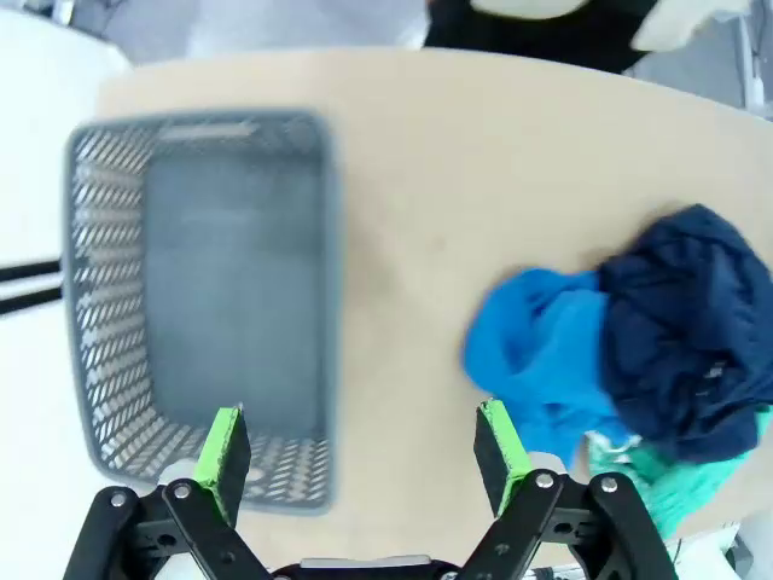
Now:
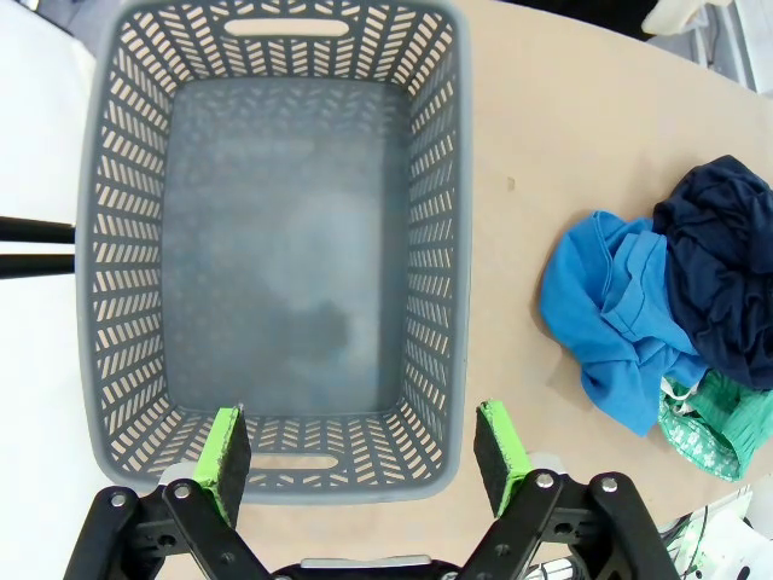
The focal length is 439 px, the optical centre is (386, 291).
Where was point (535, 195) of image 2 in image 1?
[467, 251]
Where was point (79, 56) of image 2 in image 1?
[113, 59]
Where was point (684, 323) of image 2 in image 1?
[609, 388]
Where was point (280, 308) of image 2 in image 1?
[236, 348]
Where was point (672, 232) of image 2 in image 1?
[612, 292]
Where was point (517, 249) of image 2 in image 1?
[445, 303]
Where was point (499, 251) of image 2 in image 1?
[427, 306]
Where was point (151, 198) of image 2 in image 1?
[132, 257]
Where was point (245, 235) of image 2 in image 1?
[207, 288]
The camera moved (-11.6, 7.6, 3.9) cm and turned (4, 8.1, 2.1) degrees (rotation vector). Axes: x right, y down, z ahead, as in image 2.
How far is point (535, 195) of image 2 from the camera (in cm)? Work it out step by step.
Match in image 1: (467, 251)
Lens distortion: too large to triangulate
Depth ≈ 37.2 cm
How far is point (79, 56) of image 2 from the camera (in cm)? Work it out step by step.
Match in image 1: (113, 59)
Lens distortion: too large to triangulate
Depth ≈ 100.9 cm
